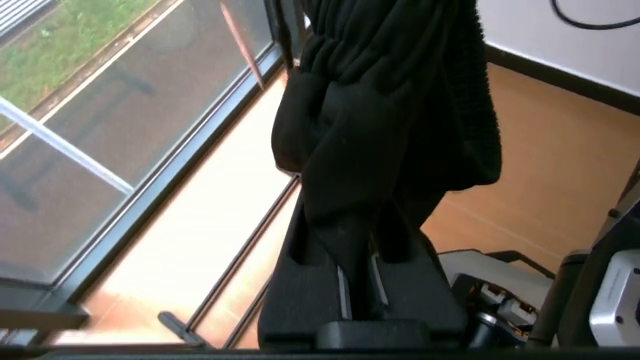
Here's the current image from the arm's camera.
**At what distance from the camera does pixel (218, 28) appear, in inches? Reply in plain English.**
Relative to the camera, pixel (218, 28) sits at a depth of 54.0in.

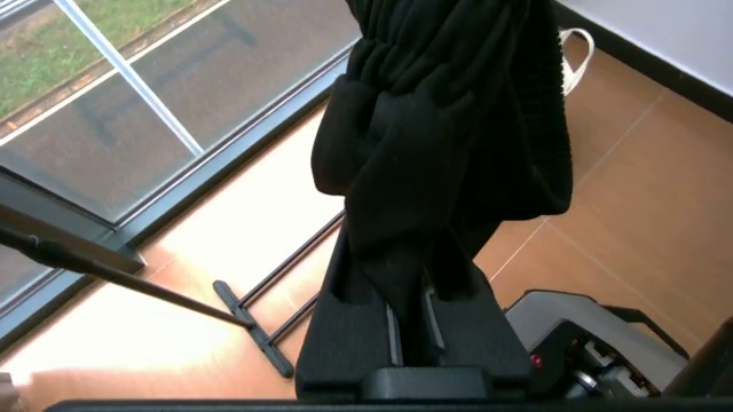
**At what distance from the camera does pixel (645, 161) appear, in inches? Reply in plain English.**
Relative to the camera, pixel (645, 161) sits at a depth of 55.2in.

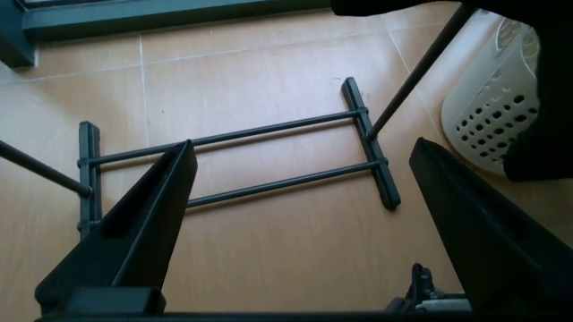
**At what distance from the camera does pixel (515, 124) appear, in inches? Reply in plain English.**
Relative to the camera, pixel (515, 124) sits at a depth of 25.0in.

